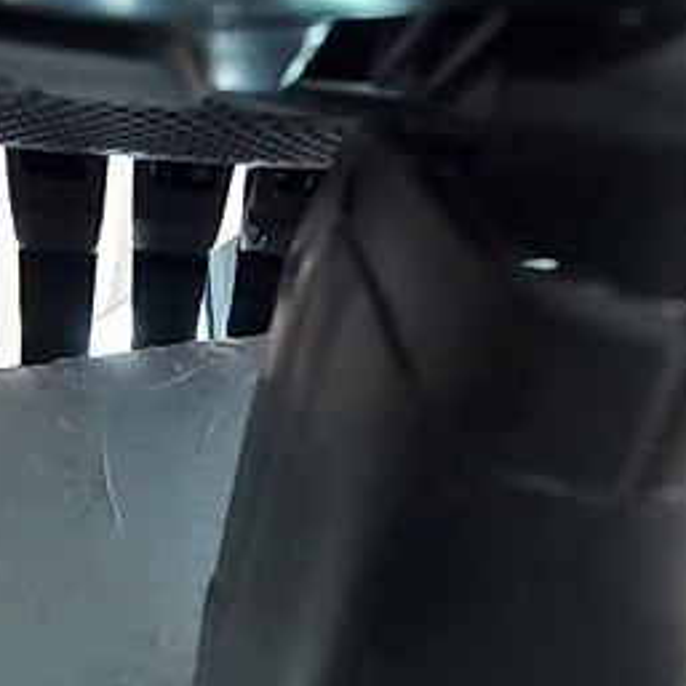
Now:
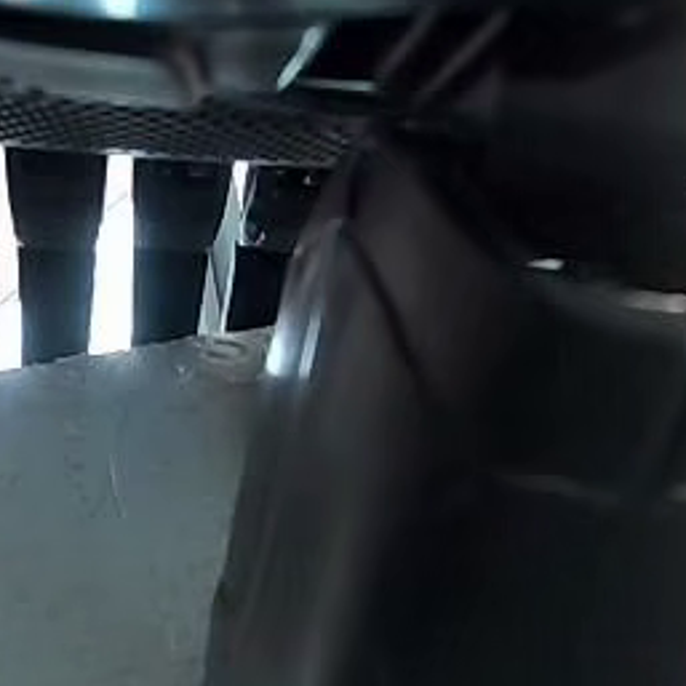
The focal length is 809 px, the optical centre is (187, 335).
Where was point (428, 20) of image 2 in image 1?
on the gripper
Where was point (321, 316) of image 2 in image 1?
on the gripper
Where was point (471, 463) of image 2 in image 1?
on the gripper
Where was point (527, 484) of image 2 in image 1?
on the gripper
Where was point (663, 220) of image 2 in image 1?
on the gripper
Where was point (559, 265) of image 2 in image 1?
on the gripper
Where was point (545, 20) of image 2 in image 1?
on the gripper
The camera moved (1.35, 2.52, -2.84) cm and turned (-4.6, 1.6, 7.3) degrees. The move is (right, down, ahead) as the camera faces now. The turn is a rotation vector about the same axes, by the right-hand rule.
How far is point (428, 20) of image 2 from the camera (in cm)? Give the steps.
In image 1: it moves with the camera, so can't triangulate
Depth by eye ≈ 5.5 cm
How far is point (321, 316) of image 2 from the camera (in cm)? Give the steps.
In image 1: it moves with the camera, so can't triangulate
Depth by eye ≈ 6.0 cm
